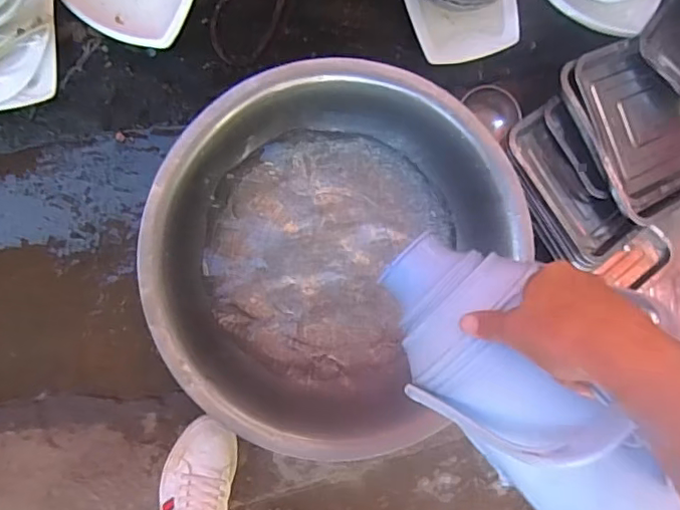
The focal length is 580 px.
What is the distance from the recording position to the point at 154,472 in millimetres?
942

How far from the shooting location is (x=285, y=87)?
822 mm

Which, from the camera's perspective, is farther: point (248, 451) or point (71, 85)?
point (248, 451)

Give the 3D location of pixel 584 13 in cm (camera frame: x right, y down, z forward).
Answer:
(42.6, -42.2, 100.5)

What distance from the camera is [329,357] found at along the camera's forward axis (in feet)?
3.207

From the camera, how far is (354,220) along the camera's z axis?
996 mm

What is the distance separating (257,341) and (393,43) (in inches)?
21.57

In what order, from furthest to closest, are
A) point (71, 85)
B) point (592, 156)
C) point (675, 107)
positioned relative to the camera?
point (675, 107) > point (592, 156) > point (71, 85)

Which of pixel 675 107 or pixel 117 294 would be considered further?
pixel 675 107

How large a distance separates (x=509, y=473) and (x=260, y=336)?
55.3cm

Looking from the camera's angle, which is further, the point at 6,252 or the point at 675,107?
the point at 675,107

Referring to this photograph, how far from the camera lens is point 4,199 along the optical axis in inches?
35.47

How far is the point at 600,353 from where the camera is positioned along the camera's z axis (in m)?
0.334

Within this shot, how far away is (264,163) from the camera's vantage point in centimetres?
94.9

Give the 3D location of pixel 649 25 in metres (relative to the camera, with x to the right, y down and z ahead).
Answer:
(0.548, -0.406, 1.020)

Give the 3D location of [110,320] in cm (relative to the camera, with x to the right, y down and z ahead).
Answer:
(-37.4, 10.7, 93.8)

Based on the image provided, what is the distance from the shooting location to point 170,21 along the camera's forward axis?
0.805 meters

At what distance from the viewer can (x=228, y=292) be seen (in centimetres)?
94.8

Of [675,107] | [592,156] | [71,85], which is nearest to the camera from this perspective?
[71,85]

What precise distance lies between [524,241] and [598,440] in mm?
530

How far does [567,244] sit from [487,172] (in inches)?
6.87

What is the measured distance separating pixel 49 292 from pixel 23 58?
0.359m

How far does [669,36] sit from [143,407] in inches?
44.52
